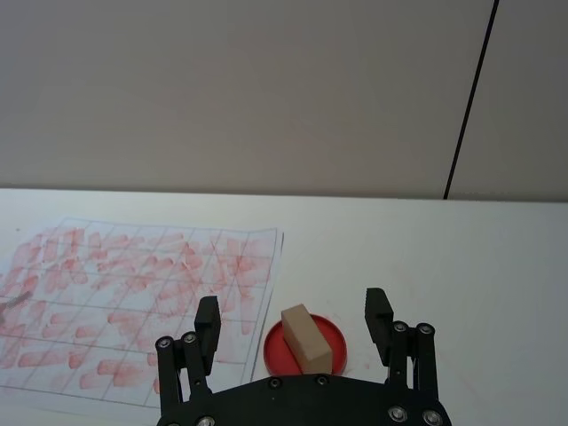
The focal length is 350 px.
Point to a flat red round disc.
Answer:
[332, 341]

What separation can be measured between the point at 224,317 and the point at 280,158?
19.6cm

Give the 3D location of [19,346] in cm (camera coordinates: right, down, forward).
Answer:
(-21.8, 11.0, 28.6)

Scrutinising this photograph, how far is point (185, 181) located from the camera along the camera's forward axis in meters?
0.45

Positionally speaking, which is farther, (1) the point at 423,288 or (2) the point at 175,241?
(2) the point at 175,241

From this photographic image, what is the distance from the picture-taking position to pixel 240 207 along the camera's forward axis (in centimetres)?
42.2

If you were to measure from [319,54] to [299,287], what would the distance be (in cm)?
22.4

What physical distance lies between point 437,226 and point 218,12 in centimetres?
31.0

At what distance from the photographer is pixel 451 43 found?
31.6 cm

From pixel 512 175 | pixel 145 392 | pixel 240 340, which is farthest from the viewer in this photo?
pixel 512 175

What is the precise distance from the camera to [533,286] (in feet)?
1.05

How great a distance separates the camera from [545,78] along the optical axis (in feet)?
1.07

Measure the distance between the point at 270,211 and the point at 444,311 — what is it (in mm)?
210

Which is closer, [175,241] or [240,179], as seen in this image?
[175,241]

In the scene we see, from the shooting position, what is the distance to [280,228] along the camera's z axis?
391 millimetres

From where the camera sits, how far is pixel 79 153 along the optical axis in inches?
17.35

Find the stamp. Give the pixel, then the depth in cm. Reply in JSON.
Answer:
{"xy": [306, 339], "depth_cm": 24.2}

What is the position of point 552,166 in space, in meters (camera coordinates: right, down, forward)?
(0.294, -0.051, 0.378)

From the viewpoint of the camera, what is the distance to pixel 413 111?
360mm
